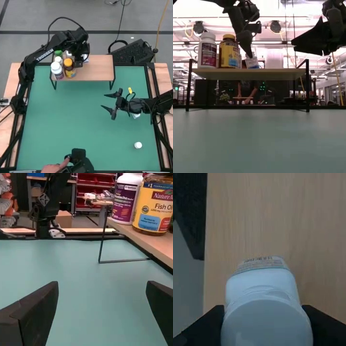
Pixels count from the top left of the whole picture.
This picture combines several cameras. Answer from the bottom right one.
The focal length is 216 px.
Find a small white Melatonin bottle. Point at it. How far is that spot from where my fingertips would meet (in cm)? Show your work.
Where the fingertips would meet: at (263, 316), depth ≈ 11.0 cm
Small white Melatonin bottle: at (266, 333), depth ≈ 8.3 cm
Ahead = object depth - fingertip depth = 8.3 - 11.0 = -2.7 cm
Right of the fingertips ≈ -0.1 cm
Down from the fingertips ≈ 0.2 cm
Total distance = √(ahead² + right² + down²) = √((-2.7)² + (-0.1)² + 0.2²) = 2.7 cm
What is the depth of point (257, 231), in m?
0.19
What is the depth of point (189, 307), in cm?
136.5
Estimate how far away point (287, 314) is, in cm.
8.1
